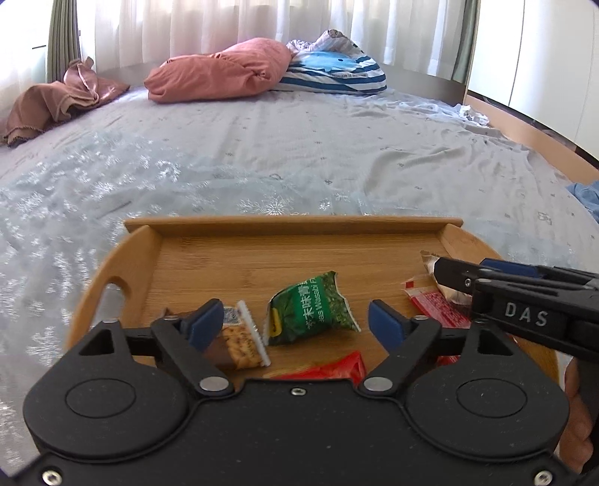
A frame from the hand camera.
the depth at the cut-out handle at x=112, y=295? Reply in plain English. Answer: Roughly 7.4 inches from the viewpoint.
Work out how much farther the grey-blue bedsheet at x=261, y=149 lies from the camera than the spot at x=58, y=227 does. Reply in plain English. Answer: Approximately 9.2 inches.
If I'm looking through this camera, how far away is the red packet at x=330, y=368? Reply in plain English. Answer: The red packet at x=330, y=368 sits about 5.6 inches away.
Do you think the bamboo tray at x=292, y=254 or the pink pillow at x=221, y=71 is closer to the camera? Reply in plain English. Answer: the bamboo tray
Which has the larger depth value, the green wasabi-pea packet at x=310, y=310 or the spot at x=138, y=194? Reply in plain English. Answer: The spot at x=138, y=194 is further away.
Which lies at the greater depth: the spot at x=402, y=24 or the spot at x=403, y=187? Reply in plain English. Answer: Looks like the spot at x=402, y=24.
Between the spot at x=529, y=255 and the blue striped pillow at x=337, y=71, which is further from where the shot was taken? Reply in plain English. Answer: Probably the blue striped pillow at x=337, y=71.
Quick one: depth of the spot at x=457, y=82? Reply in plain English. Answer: The camera is 52.3 inches from the spot at x=457, y=82.
